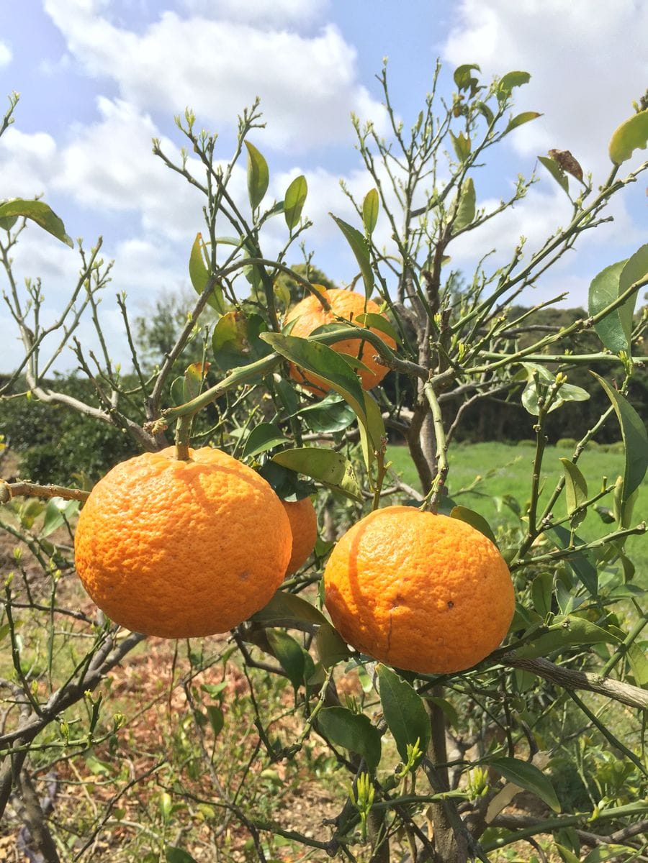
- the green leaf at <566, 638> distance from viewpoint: 15 inches
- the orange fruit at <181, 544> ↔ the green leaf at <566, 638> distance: 7 inches
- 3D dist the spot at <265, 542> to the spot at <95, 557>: 3 inches
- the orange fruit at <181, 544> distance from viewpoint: 13 inches
